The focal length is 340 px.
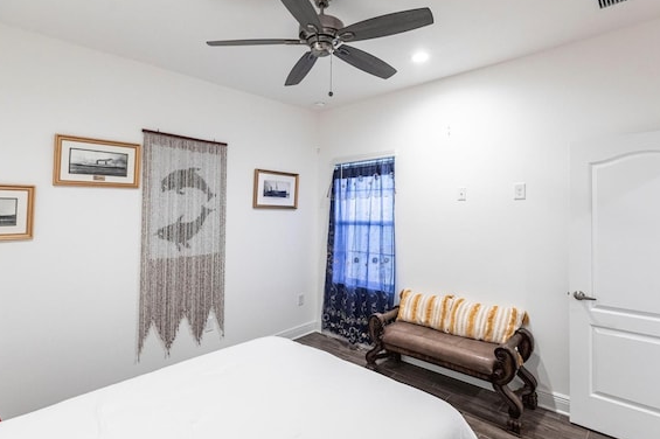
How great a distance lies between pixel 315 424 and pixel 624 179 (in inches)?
96.8

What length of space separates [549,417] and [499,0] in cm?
289

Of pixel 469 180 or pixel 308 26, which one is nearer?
pixel 308 26

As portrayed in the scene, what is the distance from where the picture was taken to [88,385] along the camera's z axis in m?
2.63

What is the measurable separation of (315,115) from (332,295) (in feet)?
7.50

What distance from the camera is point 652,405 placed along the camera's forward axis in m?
2.05

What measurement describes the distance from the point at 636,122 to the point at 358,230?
8.10 ft

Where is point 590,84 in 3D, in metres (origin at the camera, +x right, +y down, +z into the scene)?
(1.91, -0.99, 2.45)

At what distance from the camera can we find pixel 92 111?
2691 mm

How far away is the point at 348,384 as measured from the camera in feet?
5.57

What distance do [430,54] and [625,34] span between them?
1.30 m

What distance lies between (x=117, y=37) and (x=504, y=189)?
10.6 feet

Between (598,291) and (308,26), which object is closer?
(308,26)

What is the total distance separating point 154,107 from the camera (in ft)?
9.91

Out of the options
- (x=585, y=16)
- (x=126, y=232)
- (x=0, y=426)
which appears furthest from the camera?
(x=126, y=232)

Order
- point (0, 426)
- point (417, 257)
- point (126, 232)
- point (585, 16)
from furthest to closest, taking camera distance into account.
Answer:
point (417, 257) > point (126, 232) > point (585, 16) > point (0, 426)

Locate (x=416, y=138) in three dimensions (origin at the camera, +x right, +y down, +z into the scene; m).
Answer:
(0.88, -0.82, 3.40)

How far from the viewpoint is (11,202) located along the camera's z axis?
92.2 inches

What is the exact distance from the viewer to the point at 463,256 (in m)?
3.04

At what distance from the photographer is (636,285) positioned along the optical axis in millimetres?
2146

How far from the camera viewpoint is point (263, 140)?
12.4 feet

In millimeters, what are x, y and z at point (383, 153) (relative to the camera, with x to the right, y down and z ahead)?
(586, -710, 3643)

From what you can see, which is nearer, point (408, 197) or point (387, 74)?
point (387, 74)
